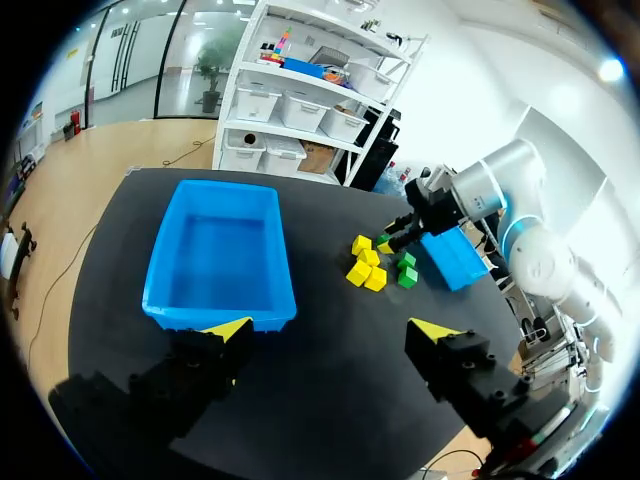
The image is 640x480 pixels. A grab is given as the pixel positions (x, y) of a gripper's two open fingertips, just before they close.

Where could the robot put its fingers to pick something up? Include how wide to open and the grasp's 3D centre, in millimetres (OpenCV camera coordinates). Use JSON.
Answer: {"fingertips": [[343, 249], [381, 267]], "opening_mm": 87, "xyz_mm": [67, 28, 414]}

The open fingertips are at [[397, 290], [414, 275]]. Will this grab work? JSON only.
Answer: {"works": true}

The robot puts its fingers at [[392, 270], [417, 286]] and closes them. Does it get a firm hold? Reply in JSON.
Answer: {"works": true}

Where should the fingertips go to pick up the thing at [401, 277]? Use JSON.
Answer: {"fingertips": [[394, 274], [414, 285]]}

